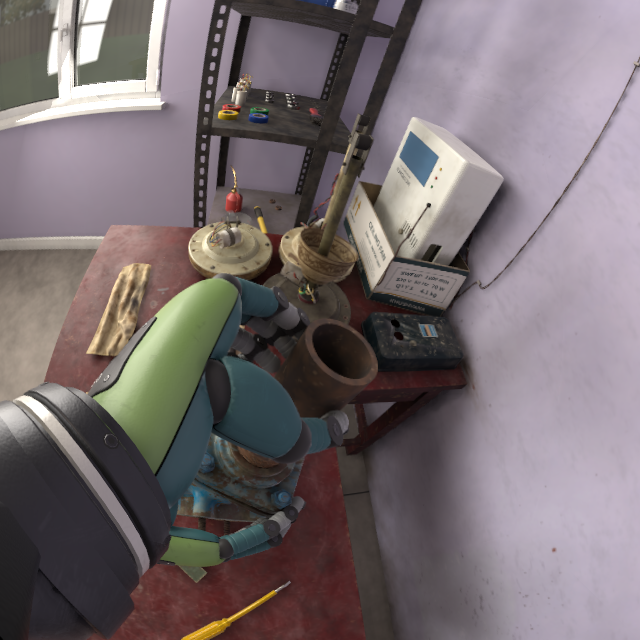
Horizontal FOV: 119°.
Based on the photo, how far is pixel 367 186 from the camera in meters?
0.924

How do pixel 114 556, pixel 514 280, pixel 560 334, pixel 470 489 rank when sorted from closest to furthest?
pixel 114 556, pixel 560 334, pixel 514 280, pixel 470 489

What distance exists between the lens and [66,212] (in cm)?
137.4

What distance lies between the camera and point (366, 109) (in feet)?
2.226

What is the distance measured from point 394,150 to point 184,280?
1.009 meters

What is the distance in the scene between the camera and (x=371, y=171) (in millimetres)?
1383

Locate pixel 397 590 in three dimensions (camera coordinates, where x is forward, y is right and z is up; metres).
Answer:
(0.856, 0.304, -1.059)

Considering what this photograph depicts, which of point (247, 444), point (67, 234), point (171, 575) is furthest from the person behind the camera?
point (67, 234)

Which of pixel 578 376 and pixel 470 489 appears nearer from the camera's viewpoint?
pixel 578 376

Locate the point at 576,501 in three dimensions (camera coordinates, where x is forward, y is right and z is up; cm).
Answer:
(36.8, 48.5, -34.3)

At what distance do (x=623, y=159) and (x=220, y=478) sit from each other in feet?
2.491

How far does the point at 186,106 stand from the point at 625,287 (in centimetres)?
168.1

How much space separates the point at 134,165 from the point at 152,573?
1.717 metres

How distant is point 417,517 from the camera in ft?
2.802

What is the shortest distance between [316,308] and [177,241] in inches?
17.89

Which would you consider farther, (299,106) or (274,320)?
(299,106)

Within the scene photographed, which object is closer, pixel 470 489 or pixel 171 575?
pixel 171 575

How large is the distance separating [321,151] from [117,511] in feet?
2.905

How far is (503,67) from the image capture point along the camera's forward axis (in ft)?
1.741

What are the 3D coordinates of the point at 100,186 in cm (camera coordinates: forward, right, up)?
(132.4, -123.9, 75.4)

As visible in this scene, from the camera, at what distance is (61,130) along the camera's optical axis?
0.989m

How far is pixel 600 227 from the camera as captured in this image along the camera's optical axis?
0.380 m

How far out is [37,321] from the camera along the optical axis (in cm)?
121.4
